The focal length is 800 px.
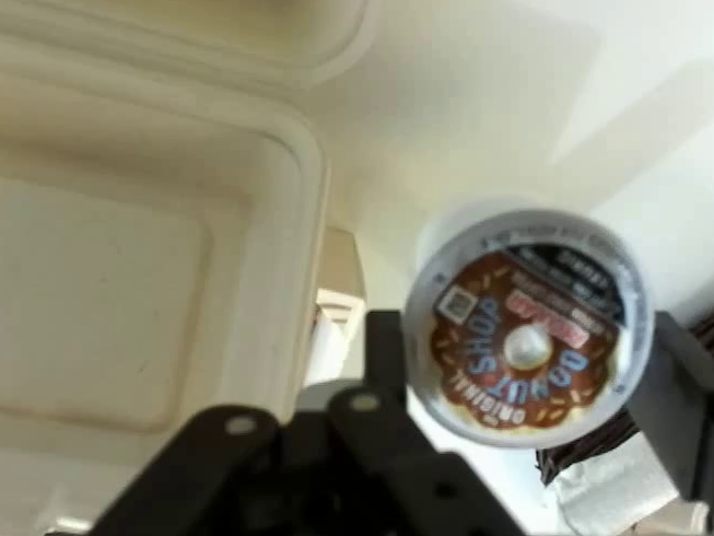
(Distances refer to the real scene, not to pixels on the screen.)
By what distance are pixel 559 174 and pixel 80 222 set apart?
0.630ft

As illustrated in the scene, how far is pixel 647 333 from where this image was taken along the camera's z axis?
0.532 feet

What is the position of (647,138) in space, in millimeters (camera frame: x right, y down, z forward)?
(121, -54, 334)

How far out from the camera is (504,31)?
12.27 inches

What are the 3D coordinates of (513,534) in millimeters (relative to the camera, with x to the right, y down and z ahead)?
(17, 29, 87)

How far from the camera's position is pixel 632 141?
0.33 m

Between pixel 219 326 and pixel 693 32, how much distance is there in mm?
216

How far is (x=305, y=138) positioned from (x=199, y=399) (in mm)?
92

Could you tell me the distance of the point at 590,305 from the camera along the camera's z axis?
16.3 cm

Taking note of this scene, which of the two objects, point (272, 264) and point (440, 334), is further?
point (272, 264)

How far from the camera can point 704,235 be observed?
355mm

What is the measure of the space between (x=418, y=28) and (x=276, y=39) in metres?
0.06

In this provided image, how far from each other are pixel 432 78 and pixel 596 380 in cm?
18.1

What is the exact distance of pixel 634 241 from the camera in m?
0.35

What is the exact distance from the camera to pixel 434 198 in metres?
0.34

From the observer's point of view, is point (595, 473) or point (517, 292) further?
point (595, 473)

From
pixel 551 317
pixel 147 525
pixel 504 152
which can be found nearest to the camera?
pixel 147 525

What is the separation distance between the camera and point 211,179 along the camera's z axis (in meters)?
0.28

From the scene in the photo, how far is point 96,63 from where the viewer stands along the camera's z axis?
25.8cm

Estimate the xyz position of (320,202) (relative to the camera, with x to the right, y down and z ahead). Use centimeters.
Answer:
(-1.2, -2.1, 25.7)

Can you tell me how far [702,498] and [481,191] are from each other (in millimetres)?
216

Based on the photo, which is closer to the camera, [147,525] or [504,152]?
[147,525]

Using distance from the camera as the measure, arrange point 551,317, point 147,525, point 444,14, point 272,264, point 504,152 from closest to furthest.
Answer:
1. point 147,525
2. point 551,317
3. point 272,264
4. point 444,14
5. point 504,152
